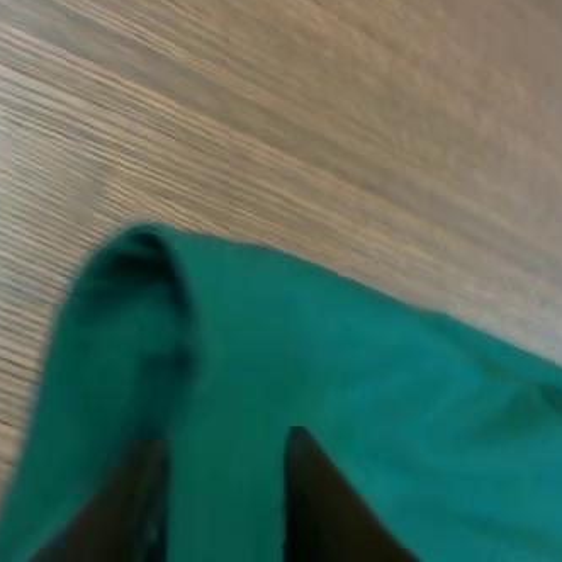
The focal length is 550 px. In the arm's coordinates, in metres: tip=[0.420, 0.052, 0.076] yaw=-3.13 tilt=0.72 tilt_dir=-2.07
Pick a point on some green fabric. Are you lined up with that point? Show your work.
Green fabric: at (275, 355)
Spot straight below the gripper: (117, 402)
Error right in the image ≈ 0.053 m
Error up in the image ≈ 0.014 m
Image right, in the arm's axes = (cos(yaw), sin(yaw)) = (cos(-3.13), sin(-3.13)) = (-1.000, -0.012)
Image up, in the arm's axes = (-sin(yaw), cos(yaw)) = (0.012, -1.000)
Move = error right × image right + error up × image up = 0.053 × (-1.000, -0.012) + 0.014 × (0.012, -1.000) = (-0.053, -0.015) m
Target = tip + move = (0.420, 0.052) + (-0.053, -0.015) = (0.367, 0.037) m
Distance to move = √((-0.053)² + (-0.015)²) = 0.055 m
Lined up (within 0.02 m)? 0.055 ≥ 0.02, so no
